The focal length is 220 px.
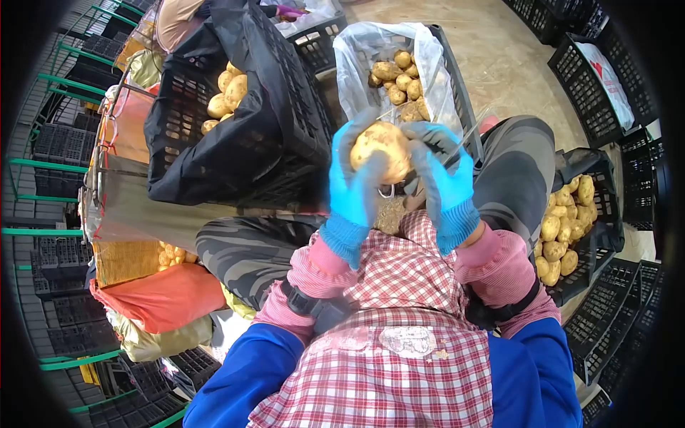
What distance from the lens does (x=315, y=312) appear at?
0.986 feet

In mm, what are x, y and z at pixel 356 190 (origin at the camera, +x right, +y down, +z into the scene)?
(22, -21, 233)

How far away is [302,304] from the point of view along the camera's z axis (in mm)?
291

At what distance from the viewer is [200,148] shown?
0.291 metres

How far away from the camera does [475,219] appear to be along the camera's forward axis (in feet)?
0.740

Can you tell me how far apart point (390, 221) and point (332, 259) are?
1.604ft

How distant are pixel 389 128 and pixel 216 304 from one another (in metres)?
1.051

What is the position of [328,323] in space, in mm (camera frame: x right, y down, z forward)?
(-12, 166, 293)

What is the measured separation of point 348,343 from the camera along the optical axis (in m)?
0.208

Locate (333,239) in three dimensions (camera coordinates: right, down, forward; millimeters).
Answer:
(-3, 36, 269)

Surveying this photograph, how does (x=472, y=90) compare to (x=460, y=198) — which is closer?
(x=460, y=198)

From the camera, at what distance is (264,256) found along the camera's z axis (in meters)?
0.438

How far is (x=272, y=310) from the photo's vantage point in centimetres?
30.0

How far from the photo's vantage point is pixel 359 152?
232 millimetres

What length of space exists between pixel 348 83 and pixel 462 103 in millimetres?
308

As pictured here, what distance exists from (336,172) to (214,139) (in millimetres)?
193

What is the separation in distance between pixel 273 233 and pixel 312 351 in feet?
1.092

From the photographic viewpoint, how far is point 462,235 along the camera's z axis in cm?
23.1

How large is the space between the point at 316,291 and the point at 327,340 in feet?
0.270
